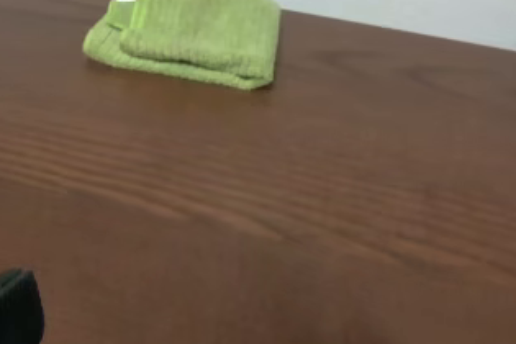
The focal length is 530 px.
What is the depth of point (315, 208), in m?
0.35
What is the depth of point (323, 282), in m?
0.30
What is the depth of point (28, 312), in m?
0.09
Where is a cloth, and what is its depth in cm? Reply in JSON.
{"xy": [195, 31], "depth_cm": 48.2}
